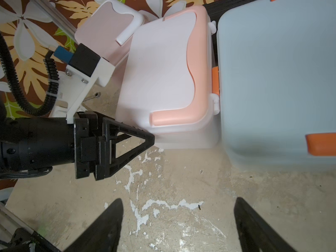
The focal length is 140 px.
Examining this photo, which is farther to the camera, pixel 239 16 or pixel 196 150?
pixel 196 150

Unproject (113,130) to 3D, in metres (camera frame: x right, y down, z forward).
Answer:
(-0.065, 0.005, 0.174)

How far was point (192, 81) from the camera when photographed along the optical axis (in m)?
0.193

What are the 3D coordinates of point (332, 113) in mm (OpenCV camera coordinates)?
(147, -10, 117)

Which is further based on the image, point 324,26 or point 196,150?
point 196,150

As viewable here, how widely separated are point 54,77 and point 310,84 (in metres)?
0.279

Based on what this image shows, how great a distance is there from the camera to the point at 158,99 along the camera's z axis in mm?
208

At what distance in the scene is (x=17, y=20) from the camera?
0.582m

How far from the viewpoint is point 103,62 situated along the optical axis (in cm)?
19.3

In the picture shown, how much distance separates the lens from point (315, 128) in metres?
0.119

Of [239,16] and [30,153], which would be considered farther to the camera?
[239,16]

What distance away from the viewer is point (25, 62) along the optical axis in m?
0.611

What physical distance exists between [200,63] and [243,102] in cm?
8.2

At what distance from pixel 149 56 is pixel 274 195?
310 mm

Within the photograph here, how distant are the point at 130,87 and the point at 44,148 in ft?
0.444

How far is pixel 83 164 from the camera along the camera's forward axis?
16.7 cm

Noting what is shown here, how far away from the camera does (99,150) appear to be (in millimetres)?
169

